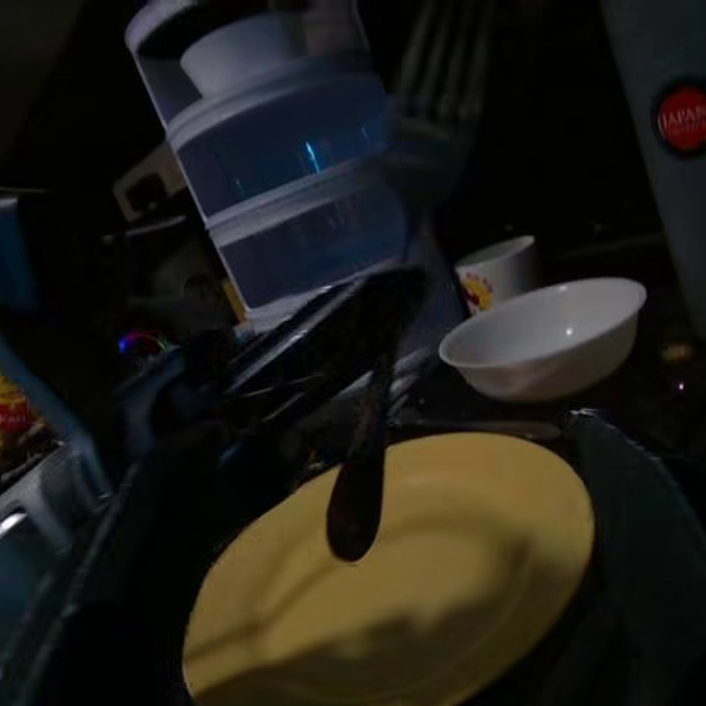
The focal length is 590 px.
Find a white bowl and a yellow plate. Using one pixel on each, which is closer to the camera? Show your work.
White bowl: at (587, 316), depth ≈ 47.0 cm
Yellow plate: at (474, 567), depth ≈ 28.6 cm
Comparison: 28.6 < 47.0
Closer to the camera: yellow plate
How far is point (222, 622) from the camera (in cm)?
30.2
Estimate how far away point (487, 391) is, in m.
0.437
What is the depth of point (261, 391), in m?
0.184
